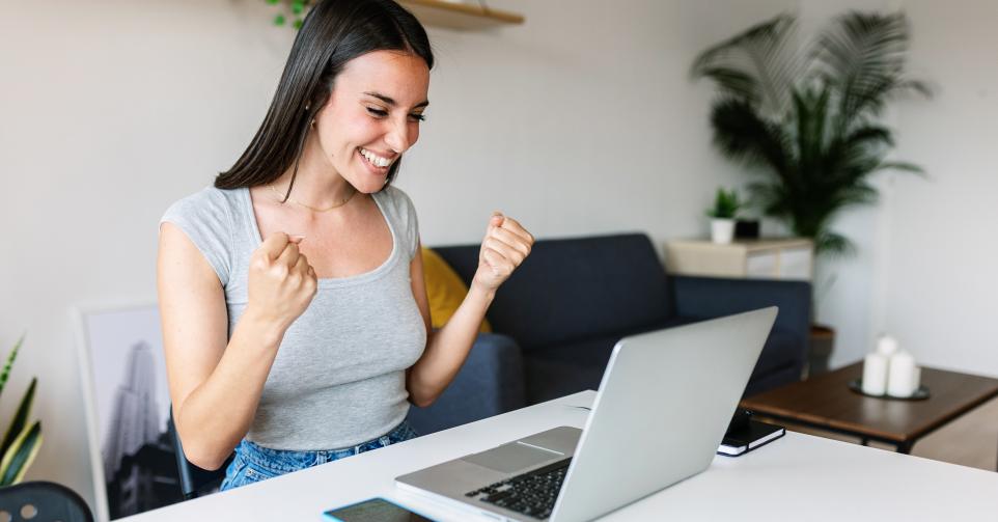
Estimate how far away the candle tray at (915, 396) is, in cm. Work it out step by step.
Opposite edges: (849, 387), (930, 394)
Real size: about 24.9 cm
Size in the image = sqrt((930 - 849)^2 + (394 - 387)^2) = 81 px
Focal length: about 870 px
Distance from the camera = focal length * real size / size in the image = 870 * 24.9 / 81 = 267.4 cm
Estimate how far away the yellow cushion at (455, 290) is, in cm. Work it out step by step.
Opposite edges: (434, 250), (481, 332)
Real size: about 28.8 cm
Size in the image = sqrt((481 - 434)^2 + (332 - 250)^2) = 95 px
Distance from the camera = focal length * real size / size in the image = 870 * 28.8 / 95 = 263.7 cm
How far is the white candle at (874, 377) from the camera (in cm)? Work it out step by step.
Opposite edges: (876, 352), (873, 395)
Real size: about 13.0 cm
Size in the image = sqrt((876 - 873)^2 + (395 - 352)^2) = 43 px
Distance from the camera = focal length * real size / size in the image = 870 * 13.0 / 43 = 263.0 cm
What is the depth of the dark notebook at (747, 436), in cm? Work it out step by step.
Opposite edges: (734, 418), (781, 437)
Real size: about 7.0 cm
Size in the image = sqrt((781 - 734)^2 + (437 - 418)^2) = 51 px
Distance from the camera = focal length * real size / size in the image = 870 * 7.0 / 51 = 119.4 cm
